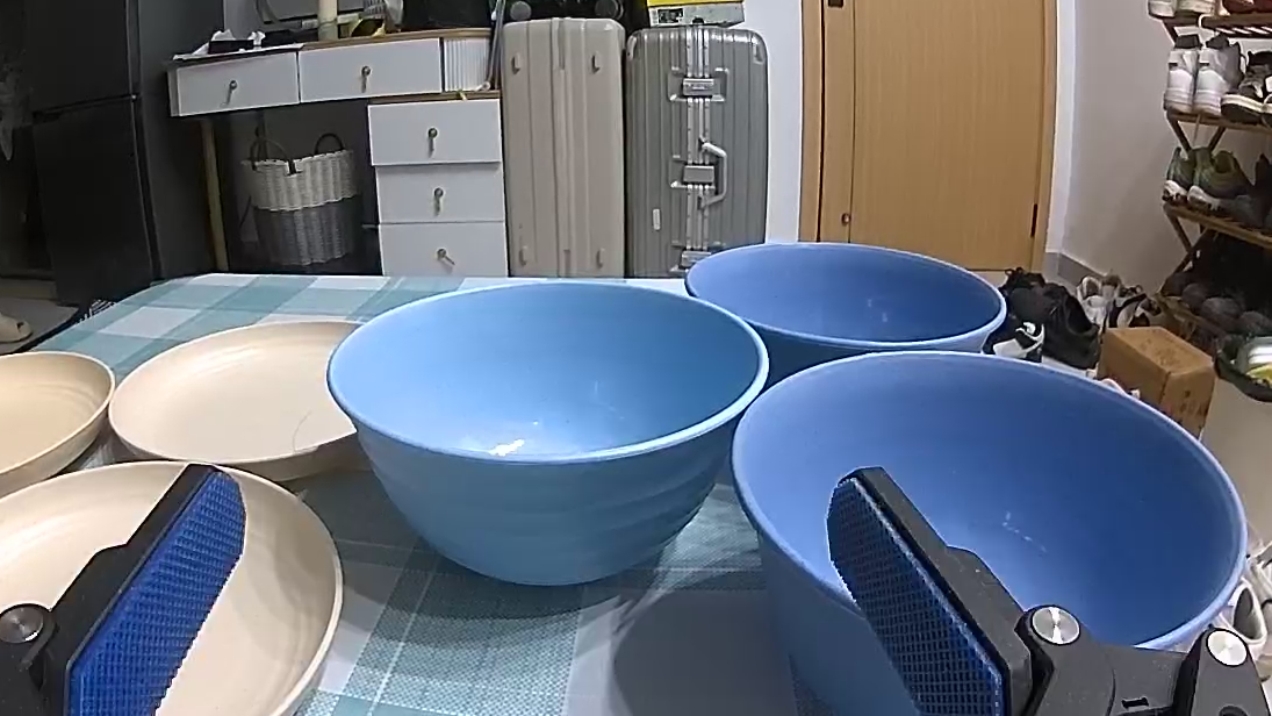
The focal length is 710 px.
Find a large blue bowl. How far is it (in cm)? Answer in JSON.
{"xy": [545, 432], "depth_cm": 35.9}
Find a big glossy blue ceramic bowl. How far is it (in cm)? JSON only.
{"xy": [823, 301], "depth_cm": 42.9}
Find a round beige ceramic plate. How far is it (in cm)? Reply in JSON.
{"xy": [254, 663], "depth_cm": 21.7}
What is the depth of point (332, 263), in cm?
217.1
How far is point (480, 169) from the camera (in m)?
1.965
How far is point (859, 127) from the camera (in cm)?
230.7
